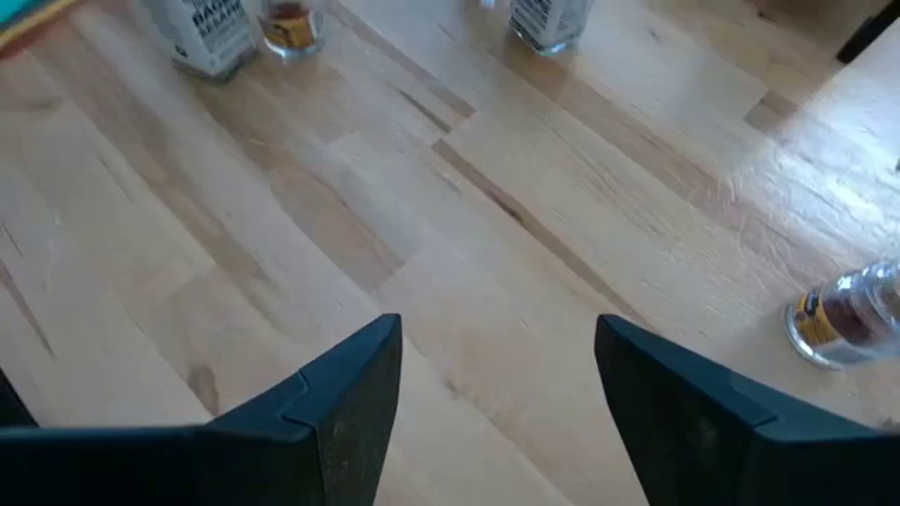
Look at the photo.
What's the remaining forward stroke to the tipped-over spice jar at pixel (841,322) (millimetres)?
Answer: around 93 millimetres
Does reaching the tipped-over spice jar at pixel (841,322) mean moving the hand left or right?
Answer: right
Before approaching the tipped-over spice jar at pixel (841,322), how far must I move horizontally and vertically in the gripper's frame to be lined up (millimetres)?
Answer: right 170 millimetres / down 49 millimetres
